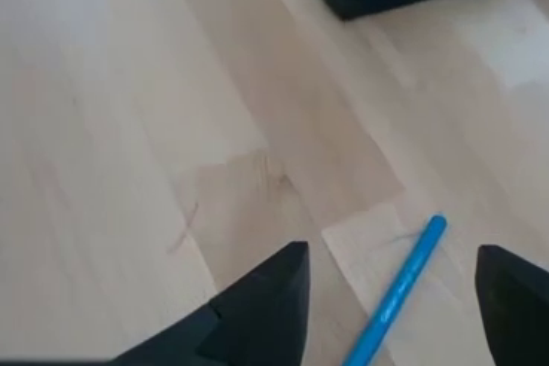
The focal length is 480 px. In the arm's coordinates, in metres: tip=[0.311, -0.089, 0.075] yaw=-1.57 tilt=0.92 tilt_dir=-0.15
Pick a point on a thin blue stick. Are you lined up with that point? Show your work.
Thin blue stick: pixel (375, 328)
Where the gripper would land if lowered vertically: (329, 355)
Offset right in the picture ≈ 0.018 m
Offset up in the picture ≈ 0.011 m
Picture right, in the arm's axes = (cos(yaw), sin(yaw)) = (cos(-1.57), sin(-1.57)) = (0.001, -1.000)
Picture up, in the arm's axes = (-sin(yaw), cos(yaw)) = (1.000, 0.001)
Move = offset right × picture right + offset up × picture up = 0.018 × (0.001, -1.000) + 0.011 × (1.000, 0.001) = (0.011, -0.018) m
Goal = tip + move = (0.311, -0.089) + (0.011, -0.018) = (0.322, -0.107) m
Distance to move = √(0.011² + (-0.018)²) = 0.021 m
Lined up (within 0.02 m)? 0.021 ≥ 0.02, so no
